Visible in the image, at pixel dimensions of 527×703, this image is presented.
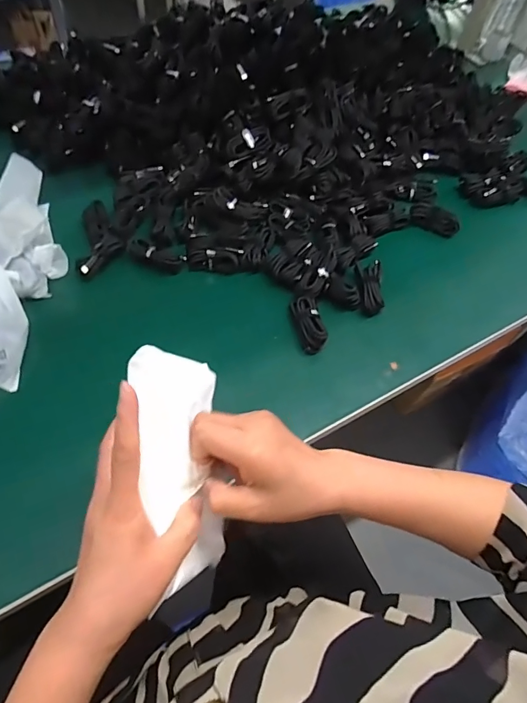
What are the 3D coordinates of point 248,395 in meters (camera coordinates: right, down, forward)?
(-0.020, 0.057, 0.561)

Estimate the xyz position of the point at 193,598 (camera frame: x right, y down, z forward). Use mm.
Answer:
(-87, 307, 538)

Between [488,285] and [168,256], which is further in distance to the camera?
[488,285]

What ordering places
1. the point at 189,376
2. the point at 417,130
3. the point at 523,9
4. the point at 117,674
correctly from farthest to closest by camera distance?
the point at 523,9, the point at 417,130, the point at 117,674, the point at 189,376

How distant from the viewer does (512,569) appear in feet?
1.097

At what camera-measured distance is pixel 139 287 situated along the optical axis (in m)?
0.601

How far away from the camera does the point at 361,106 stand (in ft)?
2.339

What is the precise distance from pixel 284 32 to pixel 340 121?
0.598 feet

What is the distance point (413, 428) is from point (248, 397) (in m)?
0.911

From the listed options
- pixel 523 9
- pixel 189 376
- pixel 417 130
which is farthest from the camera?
pixel 523 9

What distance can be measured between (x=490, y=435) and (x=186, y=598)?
0.875 m

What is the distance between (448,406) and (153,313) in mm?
1052

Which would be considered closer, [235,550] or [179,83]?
[235,550]

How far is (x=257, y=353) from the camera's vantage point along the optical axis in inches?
22.54

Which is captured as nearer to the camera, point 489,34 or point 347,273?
point 347,273

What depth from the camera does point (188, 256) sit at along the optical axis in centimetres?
59.2

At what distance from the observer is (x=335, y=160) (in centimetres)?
66.5

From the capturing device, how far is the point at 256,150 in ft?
2.171

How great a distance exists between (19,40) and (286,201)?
2.241 m

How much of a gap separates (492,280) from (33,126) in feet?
2.630

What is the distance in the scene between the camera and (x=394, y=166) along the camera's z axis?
702 millimetres

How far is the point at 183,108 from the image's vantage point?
0.679 meters

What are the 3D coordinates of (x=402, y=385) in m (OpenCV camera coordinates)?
(0.168, 0.040, 0.516)
